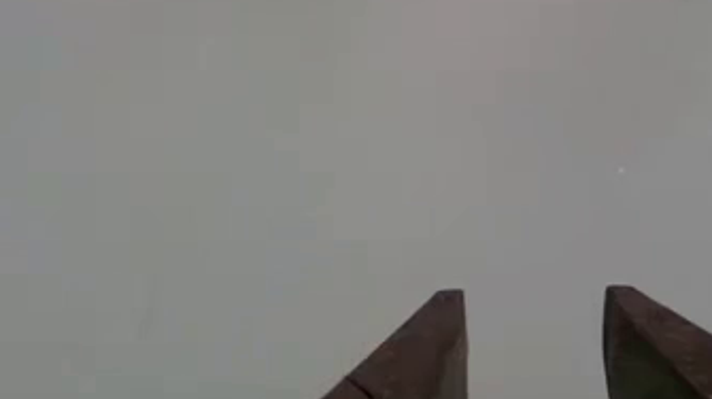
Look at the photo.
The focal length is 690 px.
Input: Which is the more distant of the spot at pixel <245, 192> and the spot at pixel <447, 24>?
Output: spot at pixel <447, 24>
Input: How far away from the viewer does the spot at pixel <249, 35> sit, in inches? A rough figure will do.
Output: 10
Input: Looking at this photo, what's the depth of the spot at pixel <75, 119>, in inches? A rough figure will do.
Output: 9
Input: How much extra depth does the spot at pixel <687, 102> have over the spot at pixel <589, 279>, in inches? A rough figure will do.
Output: 2
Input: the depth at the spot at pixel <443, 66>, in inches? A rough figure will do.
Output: 10
